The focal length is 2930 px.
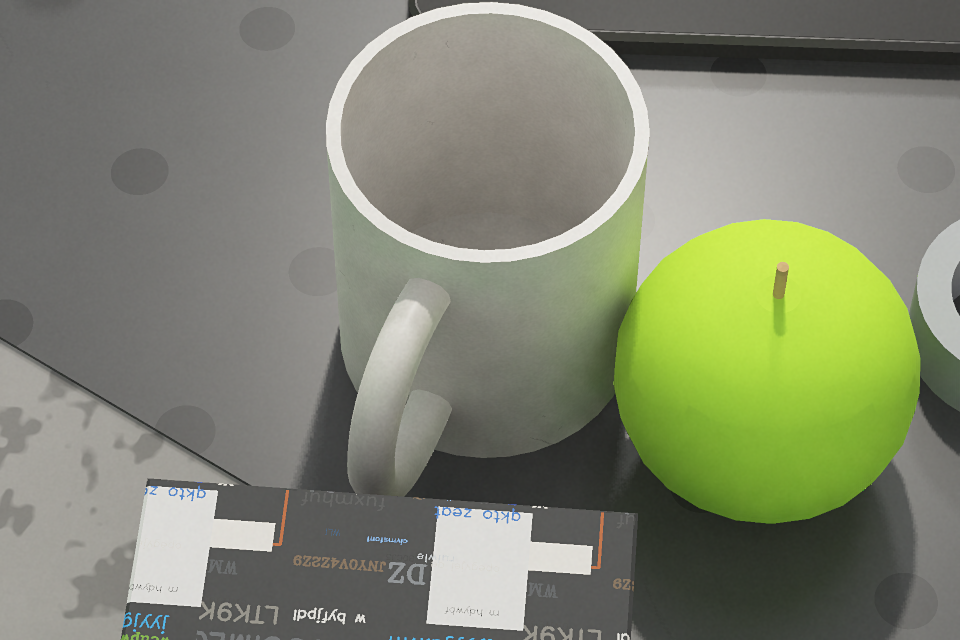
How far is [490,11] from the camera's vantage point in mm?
625

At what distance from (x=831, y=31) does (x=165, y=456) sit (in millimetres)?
193

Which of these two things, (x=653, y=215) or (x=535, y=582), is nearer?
(x=535, y=582)

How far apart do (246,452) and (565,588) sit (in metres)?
0.116

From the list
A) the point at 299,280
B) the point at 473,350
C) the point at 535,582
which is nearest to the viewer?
the point at 535,582

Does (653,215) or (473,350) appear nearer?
(473,350)

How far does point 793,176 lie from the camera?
2.288ft

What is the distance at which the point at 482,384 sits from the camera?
629 mm

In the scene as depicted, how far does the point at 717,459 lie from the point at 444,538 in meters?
0.069

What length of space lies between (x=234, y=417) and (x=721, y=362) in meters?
0.121

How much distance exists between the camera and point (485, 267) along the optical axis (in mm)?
591

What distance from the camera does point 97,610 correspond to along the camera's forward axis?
0.635m

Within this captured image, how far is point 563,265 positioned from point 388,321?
1.48 inches

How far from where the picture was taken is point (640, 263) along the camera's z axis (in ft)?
2.243

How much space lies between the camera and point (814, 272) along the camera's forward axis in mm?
611

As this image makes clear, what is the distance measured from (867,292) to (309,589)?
13.7cm

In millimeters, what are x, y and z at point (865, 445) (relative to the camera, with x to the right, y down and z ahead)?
(80, 26, 609)

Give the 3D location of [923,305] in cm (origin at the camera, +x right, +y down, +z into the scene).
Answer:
(9.9, -0.3, 65.5)

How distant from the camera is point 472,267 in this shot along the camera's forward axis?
1.940 ft

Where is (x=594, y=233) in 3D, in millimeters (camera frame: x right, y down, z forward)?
(23, -18, 595)

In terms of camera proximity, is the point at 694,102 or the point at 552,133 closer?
the point at 552,133

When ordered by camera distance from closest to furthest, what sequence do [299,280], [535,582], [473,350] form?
1. [535,582]
2. [473,350]
3. [299,280]

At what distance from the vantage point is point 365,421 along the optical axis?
59.0cm
